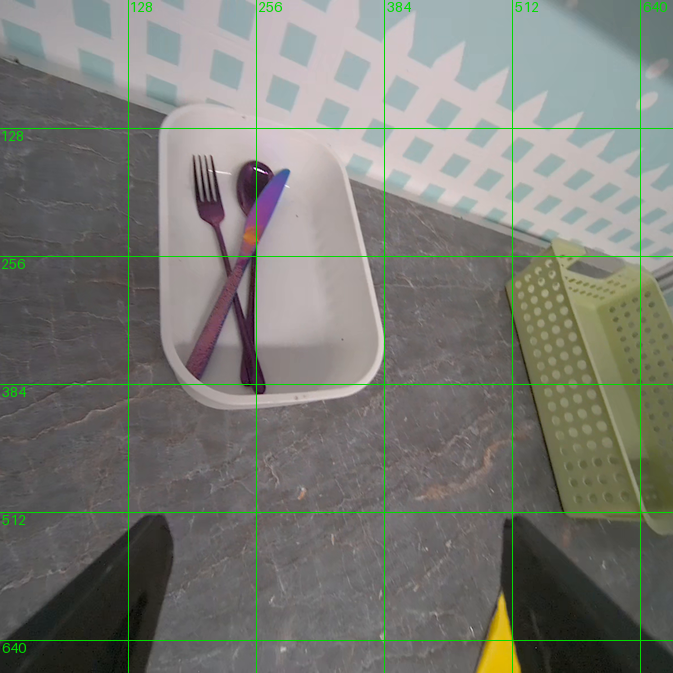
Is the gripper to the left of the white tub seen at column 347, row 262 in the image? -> yes
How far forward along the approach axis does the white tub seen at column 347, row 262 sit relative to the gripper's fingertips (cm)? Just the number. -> 27.0
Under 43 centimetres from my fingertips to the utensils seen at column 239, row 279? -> yes
